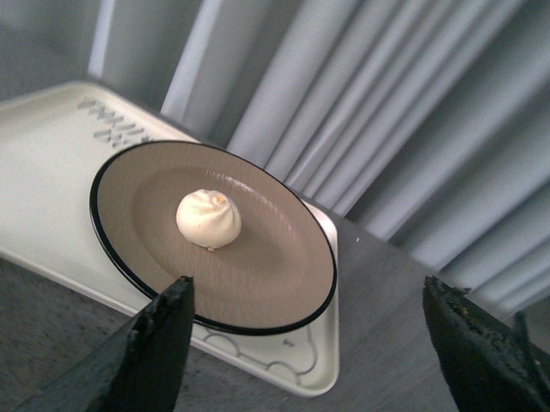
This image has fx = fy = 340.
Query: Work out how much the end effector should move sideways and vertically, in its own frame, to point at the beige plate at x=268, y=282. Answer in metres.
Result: Left: 0.014 metres, then down: 0.134 metres
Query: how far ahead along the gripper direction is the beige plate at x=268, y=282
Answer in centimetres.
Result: 15.1 centimetres
